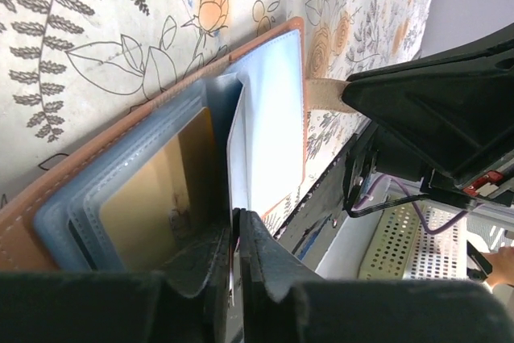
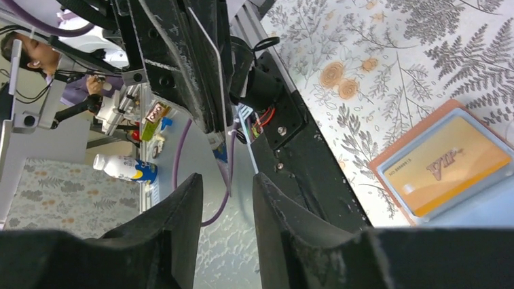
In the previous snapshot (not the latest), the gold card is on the left.
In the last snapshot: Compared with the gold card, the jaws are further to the left in the image.
